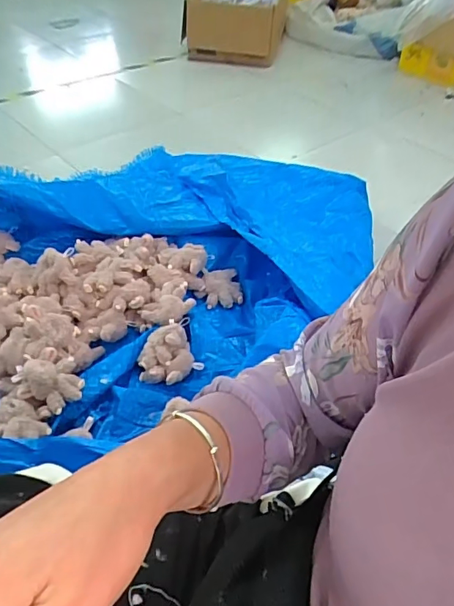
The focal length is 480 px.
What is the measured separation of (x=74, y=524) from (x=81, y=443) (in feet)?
2.189

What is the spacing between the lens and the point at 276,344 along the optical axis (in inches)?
37.52

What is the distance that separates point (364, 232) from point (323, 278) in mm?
328

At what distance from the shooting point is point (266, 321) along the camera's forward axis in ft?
3.431

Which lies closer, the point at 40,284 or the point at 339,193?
the point at 40,284

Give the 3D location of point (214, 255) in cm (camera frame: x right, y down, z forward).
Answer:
(-3.4, -12.7, 129.0)

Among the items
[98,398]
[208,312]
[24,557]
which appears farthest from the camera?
[208,312]

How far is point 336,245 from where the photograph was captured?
131.3cm

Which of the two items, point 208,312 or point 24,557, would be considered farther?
point 208,312

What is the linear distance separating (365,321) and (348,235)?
1.043 meters

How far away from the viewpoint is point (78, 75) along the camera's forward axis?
2506mm

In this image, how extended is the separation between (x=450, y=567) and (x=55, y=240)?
4.435 feet

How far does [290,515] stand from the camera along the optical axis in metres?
0.412

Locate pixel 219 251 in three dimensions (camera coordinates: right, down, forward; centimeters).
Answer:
(-1.9, -14.0, 131.1)

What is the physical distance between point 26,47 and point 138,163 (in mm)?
1345

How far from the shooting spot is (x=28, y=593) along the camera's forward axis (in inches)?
7.89

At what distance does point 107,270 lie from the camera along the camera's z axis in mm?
1201

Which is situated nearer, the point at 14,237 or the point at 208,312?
the point at 208,312

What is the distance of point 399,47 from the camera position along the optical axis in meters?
2.314

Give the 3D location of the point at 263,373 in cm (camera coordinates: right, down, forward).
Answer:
(3.0, 5.8, 39.5)

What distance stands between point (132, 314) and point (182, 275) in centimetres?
16.6

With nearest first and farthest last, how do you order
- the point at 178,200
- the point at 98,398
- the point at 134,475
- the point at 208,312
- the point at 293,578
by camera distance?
the point at 134,475 < the point at 293,578 < the point at 98,398 < the point at 208,312 < the point at 178,200

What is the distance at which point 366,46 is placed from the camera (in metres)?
2.415
